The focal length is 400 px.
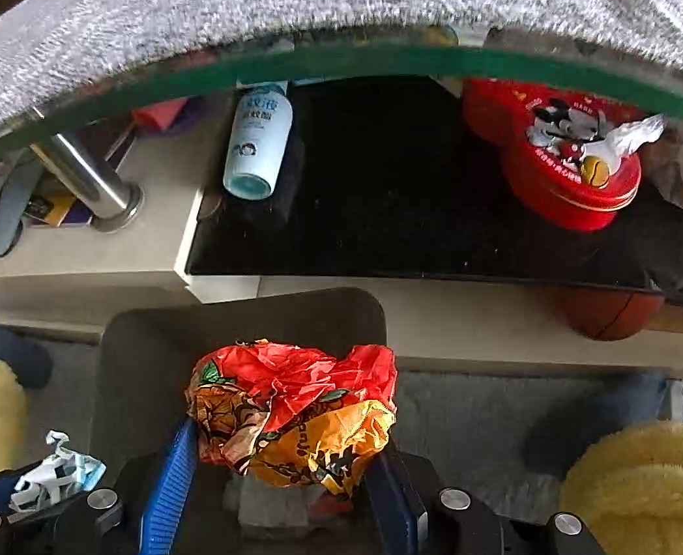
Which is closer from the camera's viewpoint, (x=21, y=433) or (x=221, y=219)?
(x=221, y=219)

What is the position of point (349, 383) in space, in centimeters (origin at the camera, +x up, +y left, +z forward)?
(-2.7, -0.2, 10.2)

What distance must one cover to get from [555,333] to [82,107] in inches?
16.58

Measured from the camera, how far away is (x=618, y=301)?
269 millimetres

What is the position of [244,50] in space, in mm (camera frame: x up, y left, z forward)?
(69, 26, 105)

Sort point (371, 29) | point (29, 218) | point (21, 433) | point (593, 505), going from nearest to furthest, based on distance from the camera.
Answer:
point (371, 29) < point (593, 505) < point (29, 218) < point (21, 433)

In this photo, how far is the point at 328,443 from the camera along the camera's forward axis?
89mm

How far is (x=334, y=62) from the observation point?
0.104 m

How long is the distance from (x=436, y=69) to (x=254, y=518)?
0.218 m

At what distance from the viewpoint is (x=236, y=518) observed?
18.5 cm

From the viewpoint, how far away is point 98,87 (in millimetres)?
113

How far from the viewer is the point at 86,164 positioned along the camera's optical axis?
247 mm

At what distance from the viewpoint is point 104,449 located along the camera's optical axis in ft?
0.673

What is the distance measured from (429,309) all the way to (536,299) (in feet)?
0.379

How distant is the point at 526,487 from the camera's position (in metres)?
0.359

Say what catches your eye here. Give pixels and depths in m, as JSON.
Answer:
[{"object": "grey bin", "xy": [118, 366], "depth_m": 0.231}, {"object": "wrapper", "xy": [294, 412], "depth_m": 0.094}]

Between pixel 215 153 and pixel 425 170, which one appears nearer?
pixel 425 170

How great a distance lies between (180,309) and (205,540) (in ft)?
0.477
